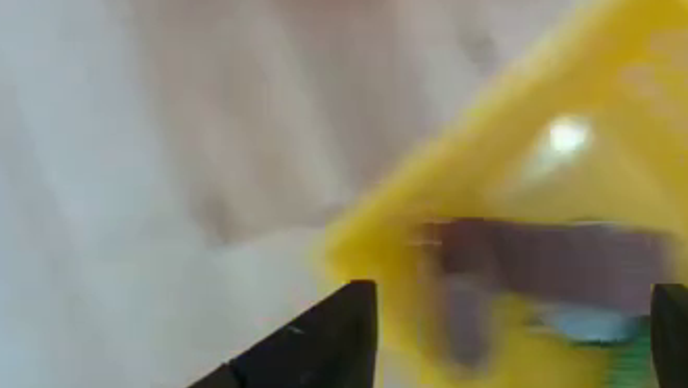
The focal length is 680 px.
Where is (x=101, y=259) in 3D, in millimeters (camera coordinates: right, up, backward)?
(-74, -20, -224)

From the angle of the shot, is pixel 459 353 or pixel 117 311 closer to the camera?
pixel 459 353

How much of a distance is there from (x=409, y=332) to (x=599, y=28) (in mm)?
86

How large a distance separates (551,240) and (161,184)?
12.2 cm

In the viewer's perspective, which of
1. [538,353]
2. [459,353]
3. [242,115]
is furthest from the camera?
[242,115]

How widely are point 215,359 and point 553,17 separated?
152 millimetres

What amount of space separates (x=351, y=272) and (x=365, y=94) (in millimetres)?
79

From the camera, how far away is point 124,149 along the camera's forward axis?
226mm

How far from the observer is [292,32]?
222 millimetres

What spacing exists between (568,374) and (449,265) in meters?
0.065

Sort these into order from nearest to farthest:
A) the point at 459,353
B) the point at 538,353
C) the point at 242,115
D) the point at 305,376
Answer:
the point at 305,376
the point at 459,353
the point at 538,353
the point at 242,115

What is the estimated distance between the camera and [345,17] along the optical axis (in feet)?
0.722

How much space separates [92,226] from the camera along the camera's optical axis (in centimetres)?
22.5

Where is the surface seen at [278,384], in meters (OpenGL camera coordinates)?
(-0.007, -0.020, -0.073)

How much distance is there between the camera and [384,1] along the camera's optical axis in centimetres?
21.9

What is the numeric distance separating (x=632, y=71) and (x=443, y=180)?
0.077 m

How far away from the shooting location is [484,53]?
0.701 feet

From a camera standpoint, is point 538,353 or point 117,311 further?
point 117,311

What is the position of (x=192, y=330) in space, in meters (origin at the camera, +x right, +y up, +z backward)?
(-0.045, -0.042, -0.219)

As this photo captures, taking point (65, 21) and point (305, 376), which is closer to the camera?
point (305, 376)

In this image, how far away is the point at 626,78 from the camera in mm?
199

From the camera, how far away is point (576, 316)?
183 mm

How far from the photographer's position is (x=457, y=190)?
18.4 cm
